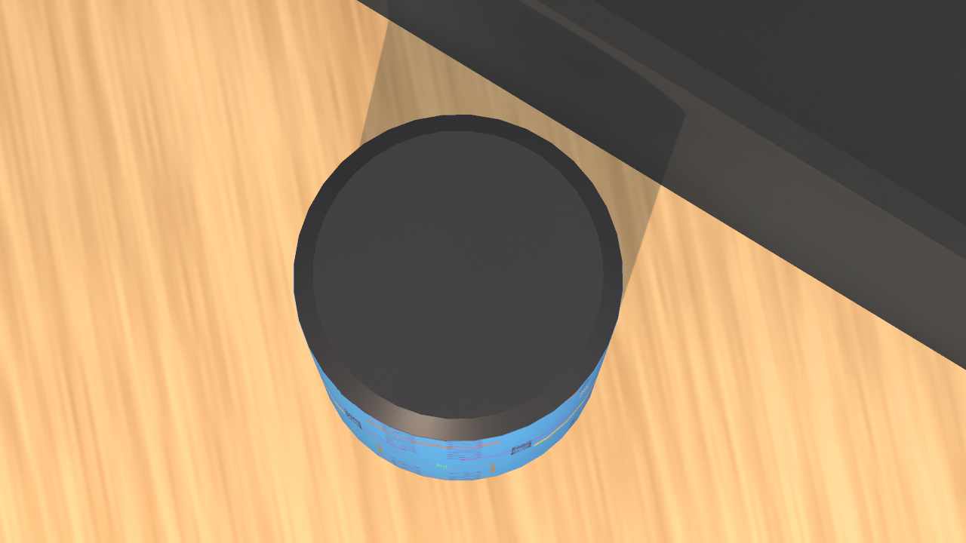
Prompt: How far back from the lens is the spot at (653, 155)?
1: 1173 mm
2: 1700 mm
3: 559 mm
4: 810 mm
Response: 4: 810 mm

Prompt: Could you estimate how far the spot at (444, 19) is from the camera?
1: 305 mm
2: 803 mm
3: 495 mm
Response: 2: 803 mm

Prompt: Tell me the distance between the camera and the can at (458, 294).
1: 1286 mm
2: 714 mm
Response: 2: 714 mm

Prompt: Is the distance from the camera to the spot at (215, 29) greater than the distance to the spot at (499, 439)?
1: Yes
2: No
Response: 1: Yes

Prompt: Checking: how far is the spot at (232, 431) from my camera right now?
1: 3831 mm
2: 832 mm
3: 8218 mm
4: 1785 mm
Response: 2: 832 mm

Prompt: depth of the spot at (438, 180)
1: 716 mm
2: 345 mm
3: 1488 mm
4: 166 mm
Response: 1: 716 mm

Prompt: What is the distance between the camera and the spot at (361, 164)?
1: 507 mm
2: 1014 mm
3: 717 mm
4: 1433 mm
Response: 3: 717 mm

